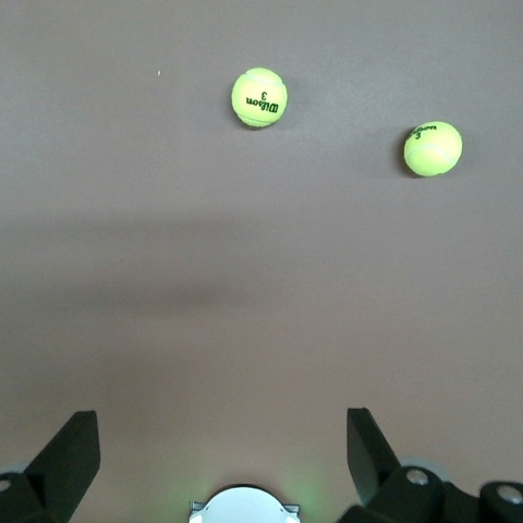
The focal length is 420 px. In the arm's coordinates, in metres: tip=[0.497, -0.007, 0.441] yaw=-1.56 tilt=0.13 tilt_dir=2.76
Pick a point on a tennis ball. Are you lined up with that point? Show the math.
Tennis ball: pixel (259, 93)
Going straight down, the gripper lands at: (255, 232)
Offset right in the image ~ 0.009 m
Offset up in the image ~ 0.176 m
Image right, in the arm's axes = (cos(yaw), sin(yaw)) = (cos(-1.56), sin(-1.56)) = (0.011, -1.000)
Image up, in the arm's axes = (-sin(yaw), cos(yaw)) = (1.000, 0.011)
Move = offset right * image right + offset up * image up = 0.009 * (0.011, -1.000) + 0.176 * (1.000, 0.011) = (0.176, -0.007) m
Target = tip + move = (0.497, -0.007) + (0.176, -0.007) = (0.673, -0.014) m
Length of the move = sqrt(0.176**2 + (-0.007)**2) = 0.176 m
Lined up (within 0.02 m)? 0.176 >= 0.02, so no
